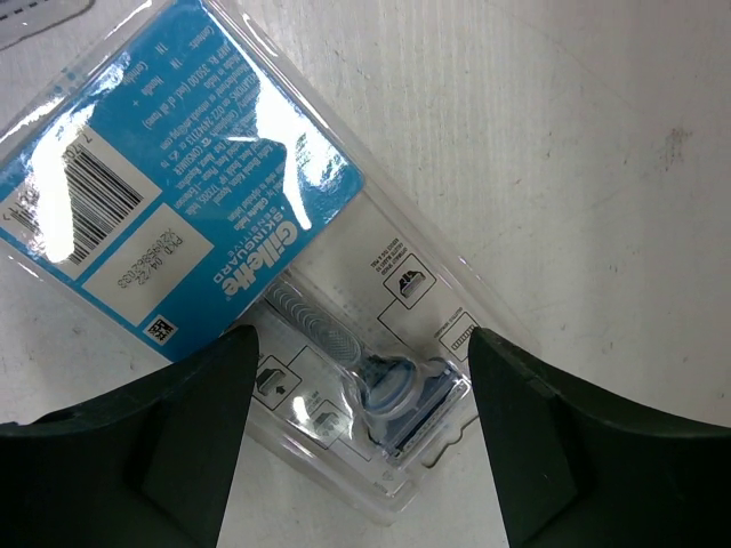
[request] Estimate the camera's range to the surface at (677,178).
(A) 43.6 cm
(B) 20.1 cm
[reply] B
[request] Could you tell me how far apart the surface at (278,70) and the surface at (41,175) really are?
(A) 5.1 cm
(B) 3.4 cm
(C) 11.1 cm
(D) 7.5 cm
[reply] D
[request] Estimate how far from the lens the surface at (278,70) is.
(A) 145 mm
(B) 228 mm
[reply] A
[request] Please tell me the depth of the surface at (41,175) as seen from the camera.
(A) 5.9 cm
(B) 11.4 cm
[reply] B
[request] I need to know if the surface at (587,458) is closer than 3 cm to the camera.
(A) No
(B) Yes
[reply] A
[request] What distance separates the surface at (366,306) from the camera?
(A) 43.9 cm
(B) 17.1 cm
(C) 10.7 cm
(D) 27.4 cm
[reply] B
